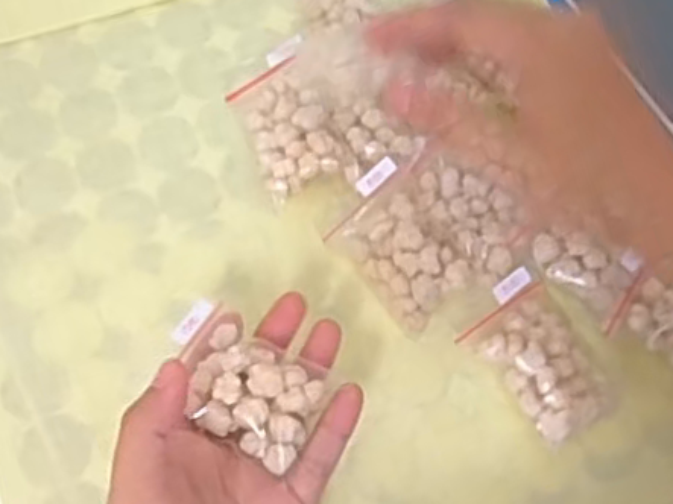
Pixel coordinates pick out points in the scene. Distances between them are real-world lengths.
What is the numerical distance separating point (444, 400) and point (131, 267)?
0.151 meters

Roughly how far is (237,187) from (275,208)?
0.075ft

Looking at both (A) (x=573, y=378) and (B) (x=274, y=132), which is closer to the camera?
(A) (x=573, y=378)

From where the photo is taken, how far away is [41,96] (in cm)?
44.9

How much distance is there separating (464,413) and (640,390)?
0.249 ft

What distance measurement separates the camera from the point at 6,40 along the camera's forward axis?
18.27 inches

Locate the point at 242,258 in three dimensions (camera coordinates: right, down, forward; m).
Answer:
(-0.042, 0.003, 0.415)

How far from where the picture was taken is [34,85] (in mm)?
452

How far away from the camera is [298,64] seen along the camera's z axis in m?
0.437

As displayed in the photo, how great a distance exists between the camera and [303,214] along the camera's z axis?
0.420 meters

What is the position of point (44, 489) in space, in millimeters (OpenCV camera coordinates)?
(-118, 96, 374)

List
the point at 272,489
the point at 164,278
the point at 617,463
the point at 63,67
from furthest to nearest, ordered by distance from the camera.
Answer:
the point at 63,67, the point at 164,278, the point at 617,463, the point at 272,489

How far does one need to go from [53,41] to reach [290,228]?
6.28 inches

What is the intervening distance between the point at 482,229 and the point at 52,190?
0.198 metres

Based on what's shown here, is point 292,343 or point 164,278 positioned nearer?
point 292,343

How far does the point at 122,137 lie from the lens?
441 mm

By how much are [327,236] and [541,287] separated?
9.9 cm

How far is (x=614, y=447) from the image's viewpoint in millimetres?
377

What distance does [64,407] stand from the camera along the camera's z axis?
38.7cm

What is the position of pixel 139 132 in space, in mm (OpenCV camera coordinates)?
(-94, -57, 442)

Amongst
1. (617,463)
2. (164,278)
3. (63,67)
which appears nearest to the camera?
(617,463)

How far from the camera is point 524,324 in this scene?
389 millimetres
